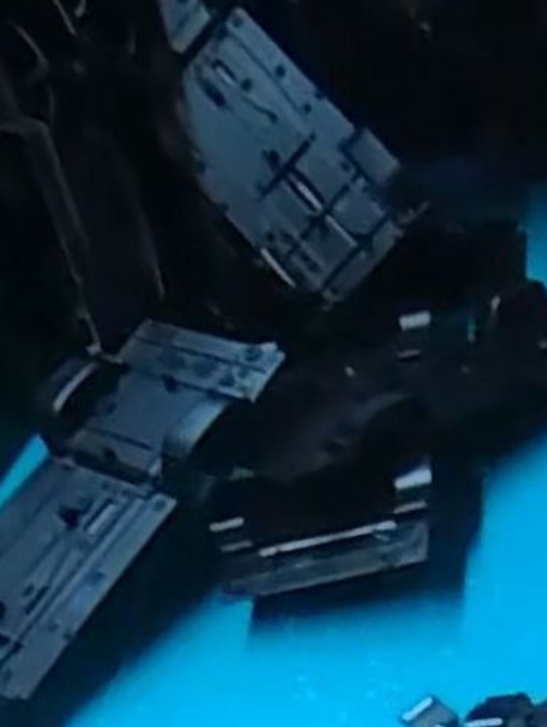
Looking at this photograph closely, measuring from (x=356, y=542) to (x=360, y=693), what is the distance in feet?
0.182

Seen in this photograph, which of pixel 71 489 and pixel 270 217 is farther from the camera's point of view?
pixel 270 217

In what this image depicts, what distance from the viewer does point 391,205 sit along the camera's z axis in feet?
1.679

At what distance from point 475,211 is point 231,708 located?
34.0cm

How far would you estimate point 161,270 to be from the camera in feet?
1.716

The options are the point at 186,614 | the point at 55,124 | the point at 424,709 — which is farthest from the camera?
the point at 55,124

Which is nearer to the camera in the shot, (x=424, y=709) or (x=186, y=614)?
(x=424, y=709)

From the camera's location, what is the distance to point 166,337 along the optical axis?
1.545 ft

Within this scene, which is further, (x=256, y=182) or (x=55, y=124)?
(x=256, y=182)

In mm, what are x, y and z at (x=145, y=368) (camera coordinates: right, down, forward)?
(-47, 2, 461)

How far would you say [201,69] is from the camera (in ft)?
1.830

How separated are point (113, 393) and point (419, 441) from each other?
0.371 ft

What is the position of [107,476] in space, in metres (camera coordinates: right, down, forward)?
(-0.058, 0.040, 0.430)

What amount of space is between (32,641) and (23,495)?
66mm

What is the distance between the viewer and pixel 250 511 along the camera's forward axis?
42.5cm

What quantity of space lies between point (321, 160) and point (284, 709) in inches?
9.93

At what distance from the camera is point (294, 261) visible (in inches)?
21.10

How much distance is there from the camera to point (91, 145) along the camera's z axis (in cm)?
50.6

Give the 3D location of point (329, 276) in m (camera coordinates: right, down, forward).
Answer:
(0.025, -0.037, 0.530)

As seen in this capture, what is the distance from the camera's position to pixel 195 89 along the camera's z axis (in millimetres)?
558

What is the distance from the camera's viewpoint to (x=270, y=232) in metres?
0.544

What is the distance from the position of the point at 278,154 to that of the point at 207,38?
0.200 ft

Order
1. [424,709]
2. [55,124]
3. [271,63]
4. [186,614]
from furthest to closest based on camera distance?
[271,63], [55,124], [186,614], [424,709]
